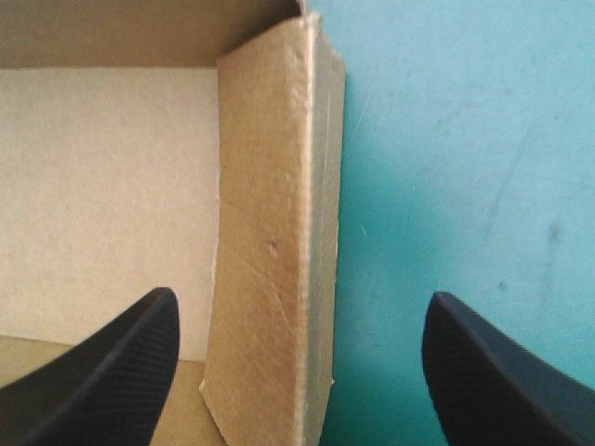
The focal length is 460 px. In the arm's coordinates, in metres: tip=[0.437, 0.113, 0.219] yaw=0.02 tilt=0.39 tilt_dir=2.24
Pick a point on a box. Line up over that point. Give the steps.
Box: at (121, 107)
Spot straight below the gripper: (356, 248)
Offset right in the image ≈ -0.141 m
Offset up in the image ≈ 0.078 m
Image right, in the arm's axes = (cos(yaw), sin(yaw)) = (cos(0.02), sin(0.02)) = (1.000, 0.020)
Image up, in the arm's axes = (-sin(yaw), cos(yaw)) = (-0.020, 1.000)
Move = offset right × image right + offset up × image up = -0.141 × (1.000, 0.020) + 0.078 × (-0.020, 1.000) = (-0.143, 0.075) m
Goal = tip + move = (0.437, 0.113) + (-0.143, 0.075) = (0.294, 0.188) m
Length of the move = √((-0.143)² + 0.075²) = 0.161 m
Already lined up (within 0.02 m)? 0.161 ≥ 0.02, so no
